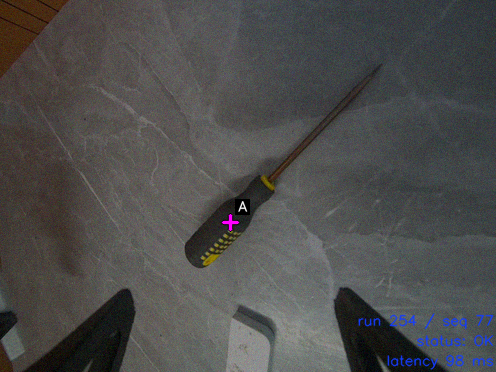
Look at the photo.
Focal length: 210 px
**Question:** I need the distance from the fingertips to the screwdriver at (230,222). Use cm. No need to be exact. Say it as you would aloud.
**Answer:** seven centimetres

